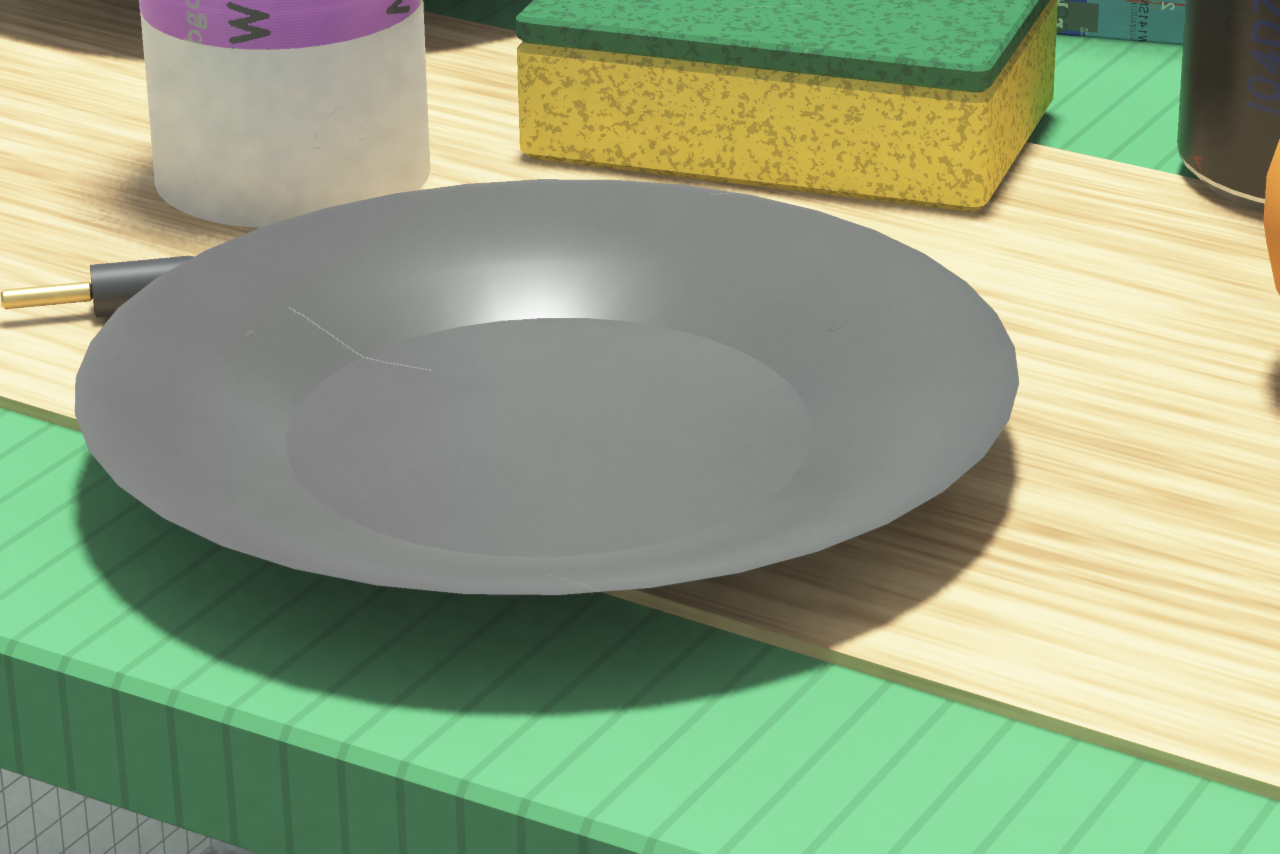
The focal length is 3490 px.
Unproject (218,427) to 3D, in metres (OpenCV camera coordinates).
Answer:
(-0.076, 0.000, 0.631)

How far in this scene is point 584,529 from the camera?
606 millimetres

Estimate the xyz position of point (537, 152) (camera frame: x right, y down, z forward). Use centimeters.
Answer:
(-2.2, -6.0, 76.3)

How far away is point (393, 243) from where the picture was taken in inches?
27.27

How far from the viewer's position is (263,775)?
56.8 cm

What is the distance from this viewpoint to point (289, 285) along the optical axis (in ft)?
2.22

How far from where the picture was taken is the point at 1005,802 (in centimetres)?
54.0

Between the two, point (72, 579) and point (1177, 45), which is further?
point (1177, 45)

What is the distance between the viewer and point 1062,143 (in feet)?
2.55

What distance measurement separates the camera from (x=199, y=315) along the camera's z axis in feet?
2.17

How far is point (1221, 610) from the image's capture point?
0.59m

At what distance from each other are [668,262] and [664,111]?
0.223 feet

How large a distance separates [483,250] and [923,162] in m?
0.10

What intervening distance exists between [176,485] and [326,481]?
34 millimetres

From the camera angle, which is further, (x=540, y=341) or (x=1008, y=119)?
(x=1008, y=119)

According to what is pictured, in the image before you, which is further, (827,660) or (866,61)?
(866,61)

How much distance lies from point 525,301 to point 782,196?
8.4 cm
